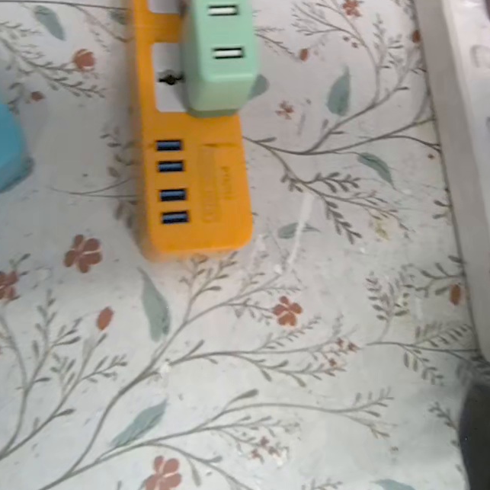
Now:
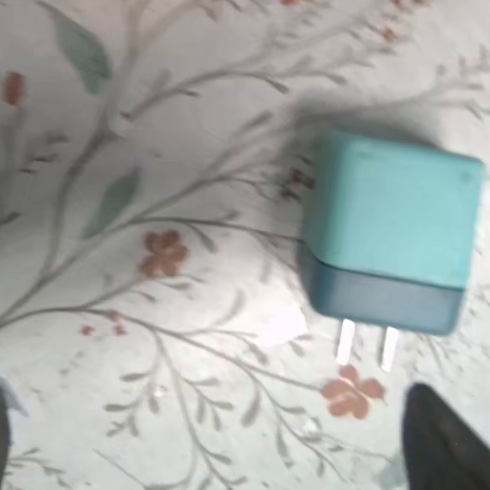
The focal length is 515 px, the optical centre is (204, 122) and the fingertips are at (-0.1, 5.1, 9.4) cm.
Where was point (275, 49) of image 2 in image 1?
[268, 350]
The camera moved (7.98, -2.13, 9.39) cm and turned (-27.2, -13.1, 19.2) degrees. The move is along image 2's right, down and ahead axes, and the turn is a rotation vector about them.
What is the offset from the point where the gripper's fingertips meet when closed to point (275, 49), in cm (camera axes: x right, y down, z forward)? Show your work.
In image 1: (268, 350)
Lens distortion: small
Corrected for the turn = (268, 350) rotated by (27.2, 13.1, -19.2) degrees = (415, 49)
Disparity in x = 415 - 275 = 140 px
Pixels from centre = 415 - 204 = 211 px
Depth = (focal length * move right - pixels from centre * move ahead) / disparity = (515 * 7.98 - 211 * 9.39) / 140 = (4109.7 - 1981.29) / 140 = 2128.41 / 140 = 15.2 cm
Right of the camera: about 2.1 cm
Down from the camera: about -2.0 cm
From the fingertips = (right, down, depth) - fingertips = (2.1, -2.0, 15.2) - (-0.1, 5.1, 9.4) = (2.2, -7.1, 5.8) cm
Between the fingers? no
